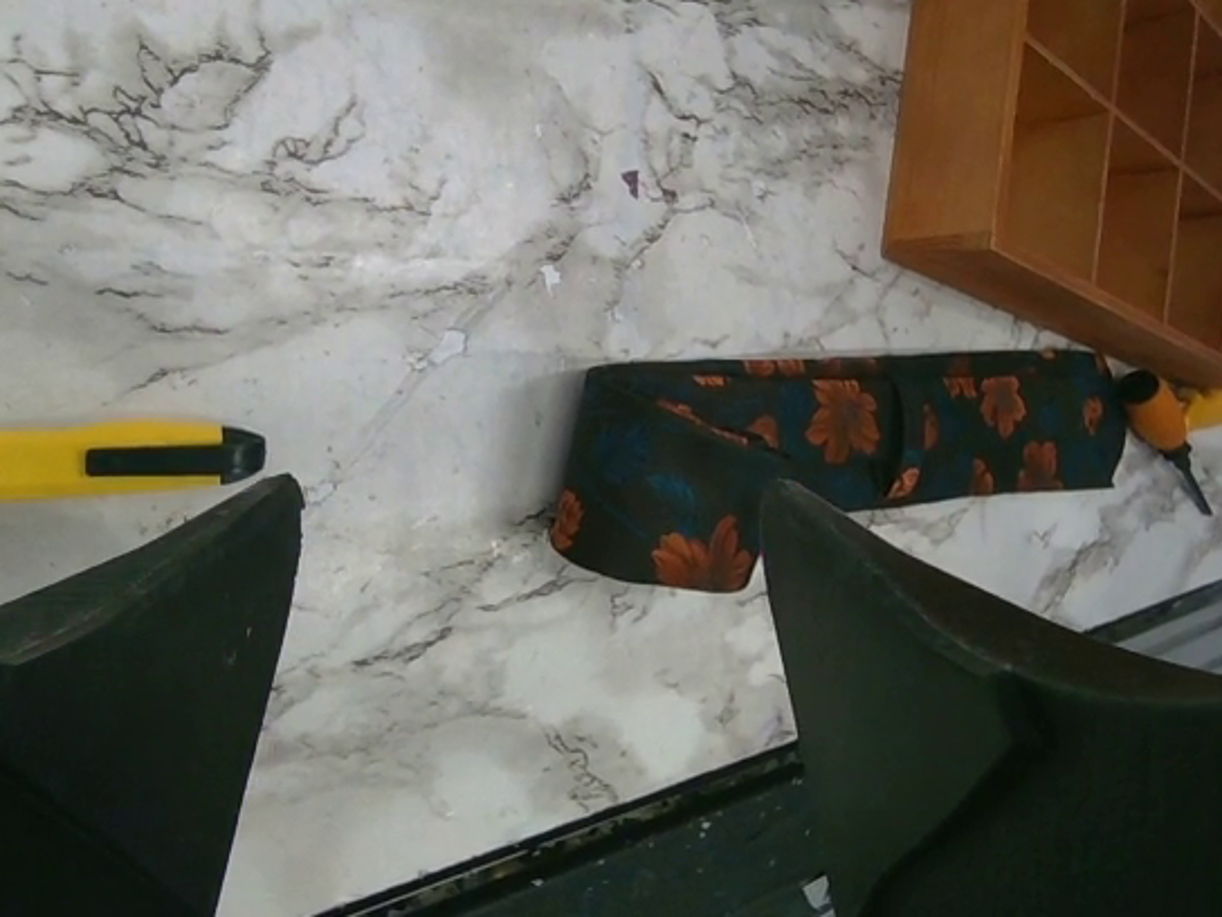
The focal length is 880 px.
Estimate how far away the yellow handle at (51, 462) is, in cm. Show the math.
Physical size: about 1.4 cm
Endpoints: (50, 431), (54, 498)
Apparent size = sqrt((54 - 50)^2 + (498 - 431)^2) = 67 px
Distance = focal length * physical size / apparent size = 880 * 1.4 / 67 = 18.4 cm
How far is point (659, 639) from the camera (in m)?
0.304
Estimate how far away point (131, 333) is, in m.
0.201
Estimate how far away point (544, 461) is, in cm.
27.2
